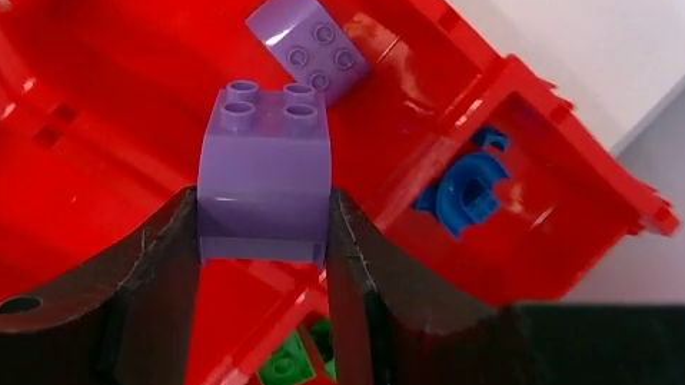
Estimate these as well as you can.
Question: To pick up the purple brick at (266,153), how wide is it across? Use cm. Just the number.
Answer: 3.3

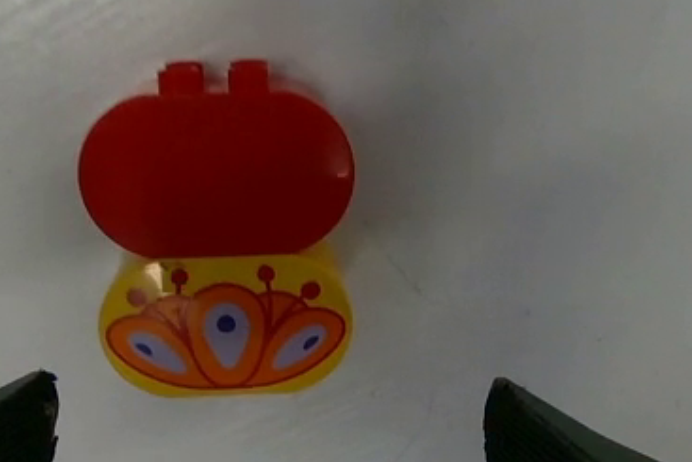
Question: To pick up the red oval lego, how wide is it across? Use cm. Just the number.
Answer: 3.7

